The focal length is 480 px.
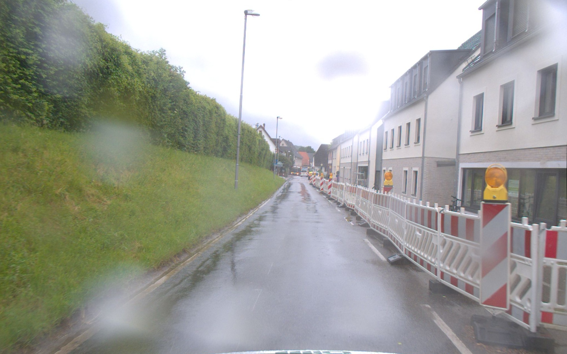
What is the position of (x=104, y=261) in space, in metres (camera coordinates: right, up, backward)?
(-2.39, -1.08, -6.19)

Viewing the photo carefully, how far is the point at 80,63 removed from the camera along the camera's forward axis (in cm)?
1248

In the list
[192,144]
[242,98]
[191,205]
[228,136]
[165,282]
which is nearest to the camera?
[165,282]

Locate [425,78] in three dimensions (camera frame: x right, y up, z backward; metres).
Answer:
(7.96, 5.26, -27.51)

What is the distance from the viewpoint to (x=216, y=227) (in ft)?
38.7

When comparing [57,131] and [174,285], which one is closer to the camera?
[174,285]

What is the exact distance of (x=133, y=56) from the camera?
16498 mm

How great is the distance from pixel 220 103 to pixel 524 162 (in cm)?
2243

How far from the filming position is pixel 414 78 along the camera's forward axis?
1179 inches

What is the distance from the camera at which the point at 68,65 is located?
469 inches

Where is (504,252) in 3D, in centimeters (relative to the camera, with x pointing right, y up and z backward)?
(202, -69, -443)

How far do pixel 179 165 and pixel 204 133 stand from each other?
13587 mm

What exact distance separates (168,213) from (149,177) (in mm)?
1278

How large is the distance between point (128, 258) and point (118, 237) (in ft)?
1.51

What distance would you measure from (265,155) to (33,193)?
71103 millimetres

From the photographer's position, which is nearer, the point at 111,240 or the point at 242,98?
the point at 111,240

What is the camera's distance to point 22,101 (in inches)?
401

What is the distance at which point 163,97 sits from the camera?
20.4 metres

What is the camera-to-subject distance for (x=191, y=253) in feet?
29.5

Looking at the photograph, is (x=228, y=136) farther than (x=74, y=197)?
Yes

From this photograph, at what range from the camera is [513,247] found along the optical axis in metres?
4.82

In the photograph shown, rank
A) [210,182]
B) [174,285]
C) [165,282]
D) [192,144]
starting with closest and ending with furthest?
[165,282]
[174,285]
[210,182]
[192,144]

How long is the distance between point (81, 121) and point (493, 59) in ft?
44.9
